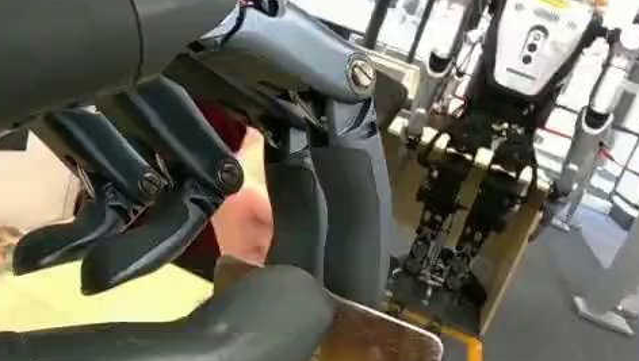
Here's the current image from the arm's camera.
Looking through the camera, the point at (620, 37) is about 5.5 ft away.
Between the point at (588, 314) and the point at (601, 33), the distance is 4.9 ft.
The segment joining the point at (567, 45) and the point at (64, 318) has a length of 5.1 ft.
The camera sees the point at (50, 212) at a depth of 2.2 ft.
